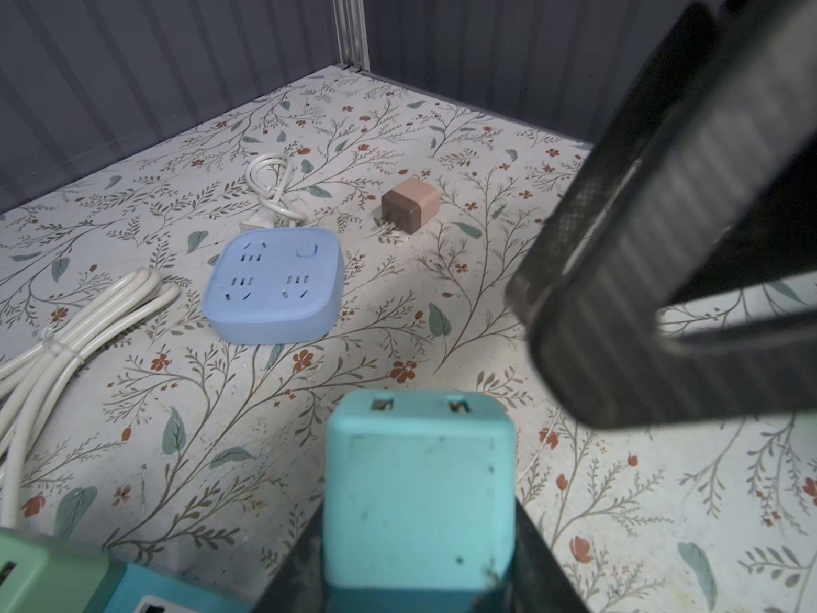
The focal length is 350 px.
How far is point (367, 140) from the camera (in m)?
0.457
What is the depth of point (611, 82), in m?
0.458
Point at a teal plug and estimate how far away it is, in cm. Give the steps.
Location: (421, 502)
Edge pixels: (325, 488), (513, 492)
Size in pixels = √((513 − 325)² + (492 − 488)²) = 188 px
Physical size ≈ 3.8 cm
Depth = focal length × physical size ÷ size in pixels = 350 × 3.8 ÷ 188 = 7.1 cm
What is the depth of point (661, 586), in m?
0.179
